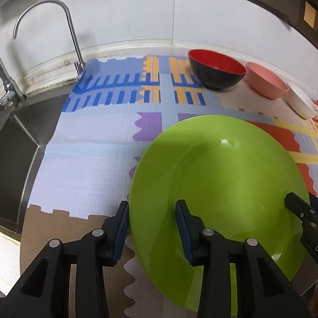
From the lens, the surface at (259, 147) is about 0.163 meters away.
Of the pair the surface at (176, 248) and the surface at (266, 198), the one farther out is the surface at (266, 198).
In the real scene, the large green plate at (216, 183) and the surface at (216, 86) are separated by 0.196 meters, point to point.
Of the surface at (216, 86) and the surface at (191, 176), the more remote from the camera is the surface at (216, 86).
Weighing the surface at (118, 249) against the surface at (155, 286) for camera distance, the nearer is the surface at (118, 249).
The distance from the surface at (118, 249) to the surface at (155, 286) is 0.084 meters.
